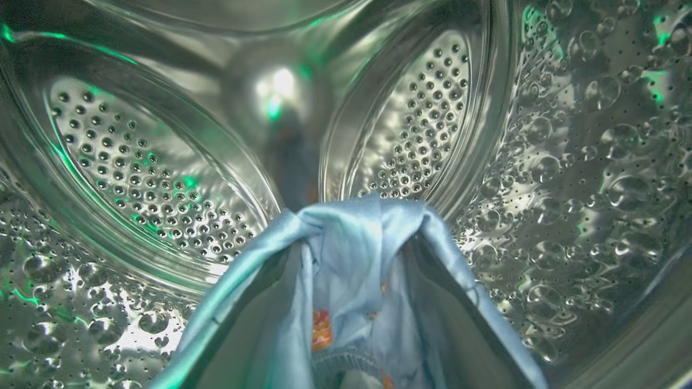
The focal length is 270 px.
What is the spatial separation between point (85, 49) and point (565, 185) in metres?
0.445

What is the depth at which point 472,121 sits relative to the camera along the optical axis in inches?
12.41

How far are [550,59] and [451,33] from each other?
0.100 metres

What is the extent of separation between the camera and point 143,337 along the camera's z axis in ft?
0.816

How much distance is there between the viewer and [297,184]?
315mm

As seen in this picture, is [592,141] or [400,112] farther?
[400,112]

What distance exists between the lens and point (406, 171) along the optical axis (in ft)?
1.124

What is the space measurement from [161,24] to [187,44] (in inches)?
0.89

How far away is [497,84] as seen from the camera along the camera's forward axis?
287mm

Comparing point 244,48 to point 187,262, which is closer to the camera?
point 244,48

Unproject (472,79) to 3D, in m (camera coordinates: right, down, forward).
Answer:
(0.146, -0.145, 0.303)

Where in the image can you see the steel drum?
[135,161]

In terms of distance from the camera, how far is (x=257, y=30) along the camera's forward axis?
0.230 m

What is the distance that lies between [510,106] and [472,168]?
76 mm

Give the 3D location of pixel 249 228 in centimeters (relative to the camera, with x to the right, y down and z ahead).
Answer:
(-12.2, 2.9, 33.7)

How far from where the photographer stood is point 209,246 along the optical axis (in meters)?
0.340

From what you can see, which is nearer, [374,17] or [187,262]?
[374,17]

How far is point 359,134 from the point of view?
0.313 m
